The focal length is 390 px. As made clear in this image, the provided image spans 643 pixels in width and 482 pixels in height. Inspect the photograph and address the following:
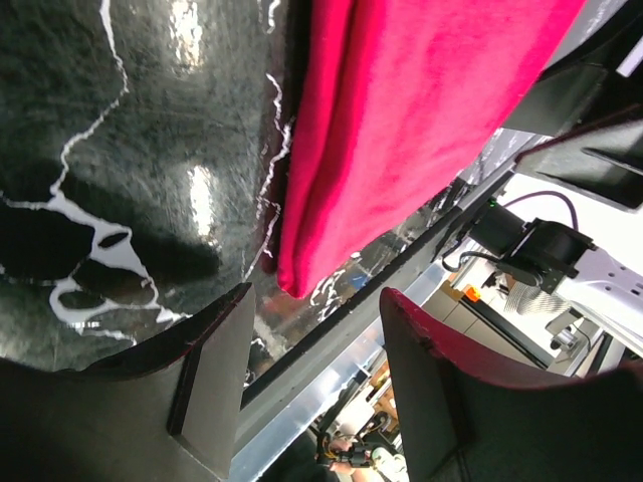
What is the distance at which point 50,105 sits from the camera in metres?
0.066

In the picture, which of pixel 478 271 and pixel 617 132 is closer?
pixel 617 132

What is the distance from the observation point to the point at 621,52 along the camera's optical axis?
24.6 centimetres

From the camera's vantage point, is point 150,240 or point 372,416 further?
point 372,416

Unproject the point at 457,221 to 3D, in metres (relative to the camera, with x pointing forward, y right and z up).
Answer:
(0.498, 0.172, 0.030)

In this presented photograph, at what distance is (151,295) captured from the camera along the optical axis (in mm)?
122

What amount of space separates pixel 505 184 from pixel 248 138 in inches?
22.41

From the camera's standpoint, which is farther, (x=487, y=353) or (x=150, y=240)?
(x=150, y=240)

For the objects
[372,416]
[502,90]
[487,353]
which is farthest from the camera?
[372,416]

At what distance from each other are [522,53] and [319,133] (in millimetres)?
126

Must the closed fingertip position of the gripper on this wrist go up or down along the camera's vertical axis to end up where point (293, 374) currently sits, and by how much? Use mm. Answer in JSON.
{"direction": "down", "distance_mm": 99}

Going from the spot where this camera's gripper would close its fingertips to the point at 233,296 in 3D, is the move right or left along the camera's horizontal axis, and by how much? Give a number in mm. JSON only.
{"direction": "left", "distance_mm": 27}

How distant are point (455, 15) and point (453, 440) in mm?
123

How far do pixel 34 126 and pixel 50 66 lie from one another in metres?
0.011

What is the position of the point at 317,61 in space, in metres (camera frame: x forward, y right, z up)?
(0.100, -0.001, 0.047)

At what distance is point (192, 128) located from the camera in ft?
0.301

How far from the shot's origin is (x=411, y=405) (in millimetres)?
102

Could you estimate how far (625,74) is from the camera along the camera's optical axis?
0.259 m

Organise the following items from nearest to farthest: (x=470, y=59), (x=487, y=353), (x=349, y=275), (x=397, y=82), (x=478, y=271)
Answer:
1. (x=487, y=353)
2. (x=397, y=82)
3. (x=470, y=59)
4. (x=349, y=275)
5. (x=478, y=271)

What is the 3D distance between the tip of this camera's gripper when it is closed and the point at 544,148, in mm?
164

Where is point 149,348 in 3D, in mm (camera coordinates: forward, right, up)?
(82, -37, -22)

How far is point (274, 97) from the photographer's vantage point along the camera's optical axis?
0.348 feet

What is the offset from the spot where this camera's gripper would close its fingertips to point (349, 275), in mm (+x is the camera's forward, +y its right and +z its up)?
(140, 21, -4)

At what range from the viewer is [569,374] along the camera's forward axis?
100.4 cm

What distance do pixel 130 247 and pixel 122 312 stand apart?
26mm

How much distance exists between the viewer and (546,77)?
0.837 ft

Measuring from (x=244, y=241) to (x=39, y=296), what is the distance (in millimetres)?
67
